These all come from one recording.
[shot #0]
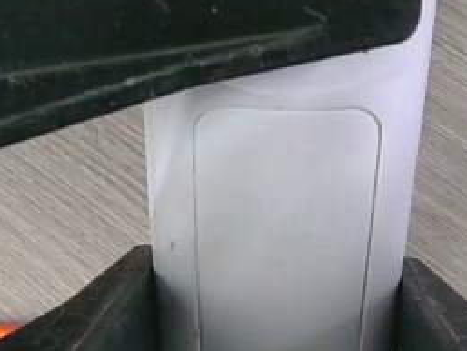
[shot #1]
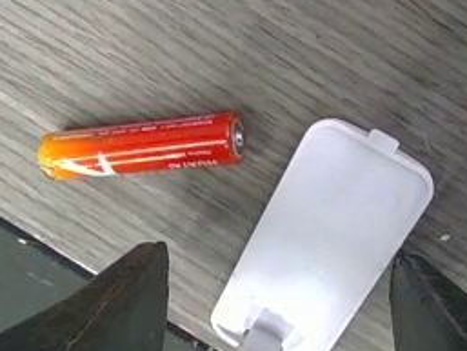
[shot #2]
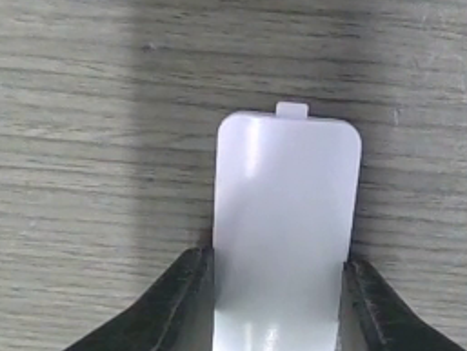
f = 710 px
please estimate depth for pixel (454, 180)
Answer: Around 13.7 cm.
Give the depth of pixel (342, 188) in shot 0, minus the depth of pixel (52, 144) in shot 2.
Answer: -3.6 cm.
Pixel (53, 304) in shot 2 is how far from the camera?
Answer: Around 16.0 cm.
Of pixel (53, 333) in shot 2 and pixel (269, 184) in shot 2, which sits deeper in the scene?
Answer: Pixel (53, 333) in shot 2.
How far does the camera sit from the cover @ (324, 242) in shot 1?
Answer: Around 14.9 cm.
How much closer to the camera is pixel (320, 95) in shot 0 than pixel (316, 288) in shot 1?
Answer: 5.4 cm.
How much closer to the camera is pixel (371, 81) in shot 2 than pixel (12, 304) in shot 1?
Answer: 5.3 cm.
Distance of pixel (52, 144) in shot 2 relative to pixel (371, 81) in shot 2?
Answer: Around 6.3 cm.
